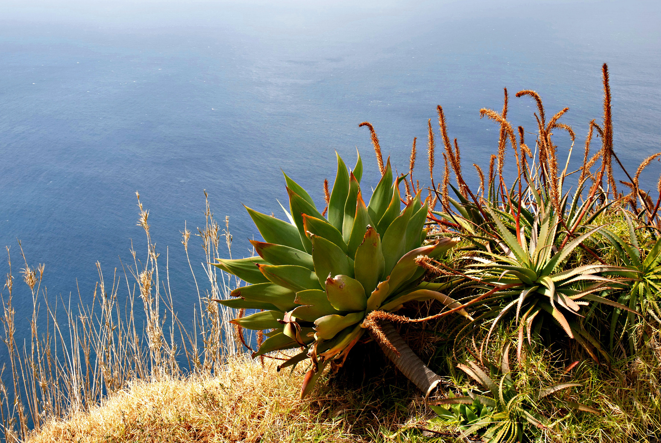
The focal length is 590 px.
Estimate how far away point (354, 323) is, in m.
2.494
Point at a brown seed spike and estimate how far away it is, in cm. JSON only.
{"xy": [430, 149], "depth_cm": 285.6}
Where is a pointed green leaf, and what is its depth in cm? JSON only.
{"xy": [396, 239], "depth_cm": 256.2}
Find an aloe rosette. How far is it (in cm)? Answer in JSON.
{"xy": [334, 269], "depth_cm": 244.2}
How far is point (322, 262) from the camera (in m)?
2.411
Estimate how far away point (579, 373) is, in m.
2.437
